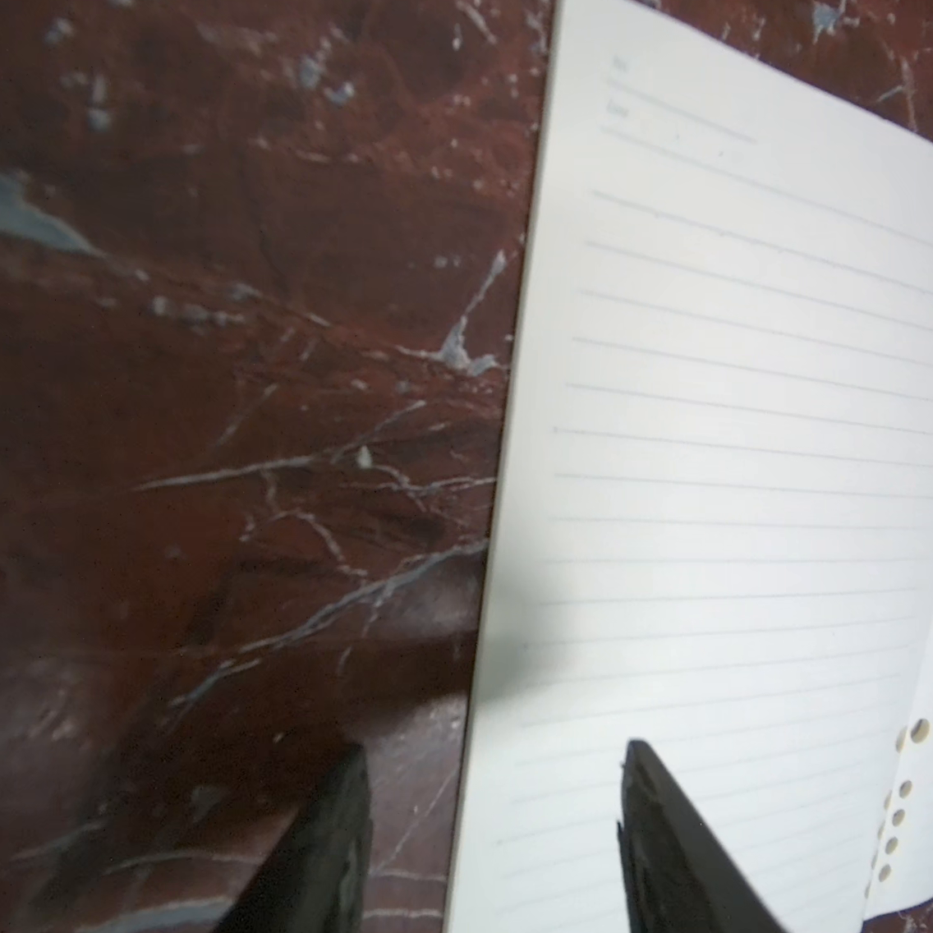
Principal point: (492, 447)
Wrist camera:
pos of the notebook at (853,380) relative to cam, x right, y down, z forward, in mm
91, -17, 138
